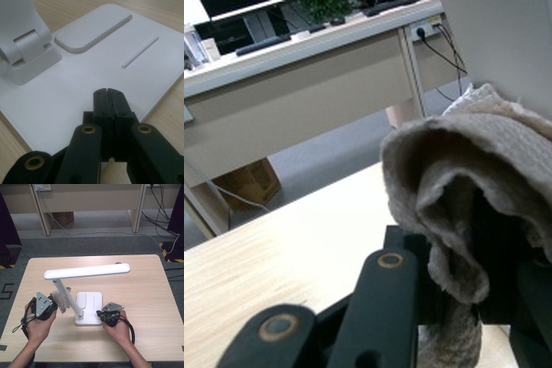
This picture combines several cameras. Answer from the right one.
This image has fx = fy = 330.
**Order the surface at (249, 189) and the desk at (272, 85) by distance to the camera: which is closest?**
The desk at (272, 85)

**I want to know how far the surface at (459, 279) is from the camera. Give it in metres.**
0.071 m

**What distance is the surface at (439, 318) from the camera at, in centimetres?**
7.8 cm

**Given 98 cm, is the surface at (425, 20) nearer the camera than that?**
Nope

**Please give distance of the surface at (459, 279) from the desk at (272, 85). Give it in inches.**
61.9 in

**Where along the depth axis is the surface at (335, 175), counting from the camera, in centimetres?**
203.6 cm

